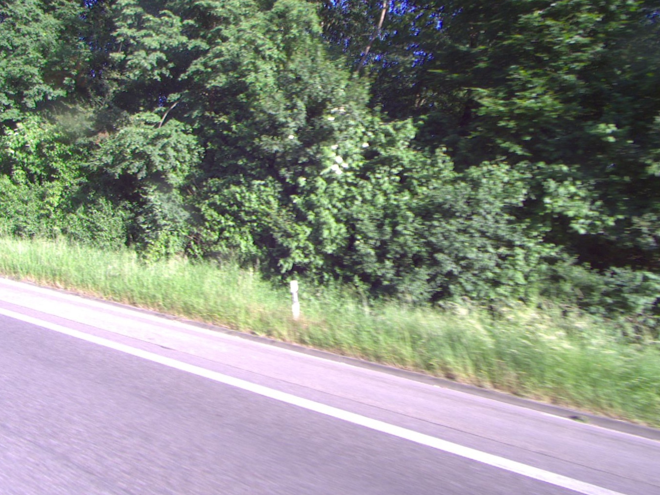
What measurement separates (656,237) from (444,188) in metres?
4.08

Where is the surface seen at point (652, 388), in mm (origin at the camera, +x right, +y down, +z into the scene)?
(4425, 1881, 7118)

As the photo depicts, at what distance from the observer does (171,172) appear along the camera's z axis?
611 inches

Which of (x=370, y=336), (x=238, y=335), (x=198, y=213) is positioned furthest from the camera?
(x=198, y=213)

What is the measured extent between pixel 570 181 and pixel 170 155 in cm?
1086

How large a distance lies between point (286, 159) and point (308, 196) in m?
1.22

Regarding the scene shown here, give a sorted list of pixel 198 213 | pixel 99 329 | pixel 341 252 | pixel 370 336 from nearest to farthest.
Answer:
pixel 99 329 < pixel 370 336 < pixel 341 252 < pixel 198 213

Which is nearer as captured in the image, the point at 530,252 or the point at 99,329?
the point at 99,329

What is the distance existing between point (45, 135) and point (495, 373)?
17891mm

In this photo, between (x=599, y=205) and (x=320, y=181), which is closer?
(x=599, y=205)

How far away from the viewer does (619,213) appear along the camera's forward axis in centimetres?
1037

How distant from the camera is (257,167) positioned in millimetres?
14080

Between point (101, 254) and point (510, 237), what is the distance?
12.9 metres

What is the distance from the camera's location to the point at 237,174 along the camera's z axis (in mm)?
14833

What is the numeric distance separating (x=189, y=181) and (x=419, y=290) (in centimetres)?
840

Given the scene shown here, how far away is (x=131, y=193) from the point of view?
17.9 meters

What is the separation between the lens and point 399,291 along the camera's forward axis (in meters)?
11.4

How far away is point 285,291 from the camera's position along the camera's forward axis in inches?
510

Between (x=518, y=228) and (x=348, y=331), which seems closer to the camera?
(x=348, y=331)

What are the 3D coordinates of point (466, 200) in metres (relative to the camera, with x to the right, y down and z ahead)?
(2.96, -0.99, 10.99)

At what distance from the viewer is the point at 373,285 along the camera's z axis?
13115 millimetres

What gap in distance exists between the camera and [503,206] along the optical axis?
10.9 metres

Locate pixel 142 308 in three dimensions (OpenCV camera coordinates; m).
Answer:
(-4.32, 1.35, 10.69)
